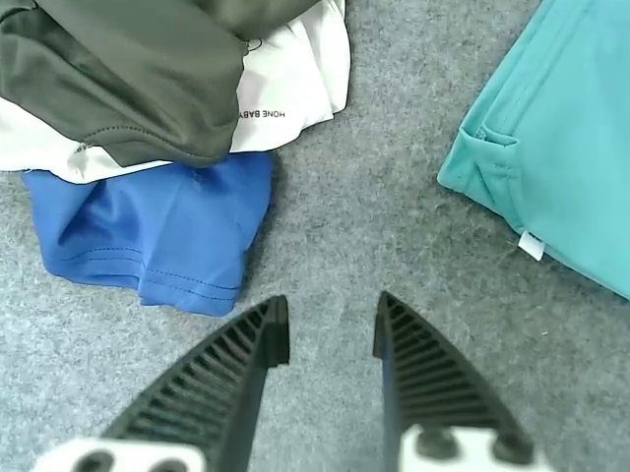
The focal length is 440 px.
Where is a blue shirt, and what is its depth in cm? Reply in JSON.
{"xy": [158, 226], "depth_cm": 23.4}
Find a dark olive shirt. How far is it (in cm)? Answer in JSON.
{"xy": [129, 69], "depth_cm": 20.0}
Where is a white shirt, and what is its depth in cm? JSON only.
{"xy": [296, 80], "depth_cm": 24.9}
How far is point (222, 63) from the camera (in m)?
0.202
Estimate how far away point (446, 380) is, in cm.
9.3
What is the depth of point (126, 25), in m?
0.203
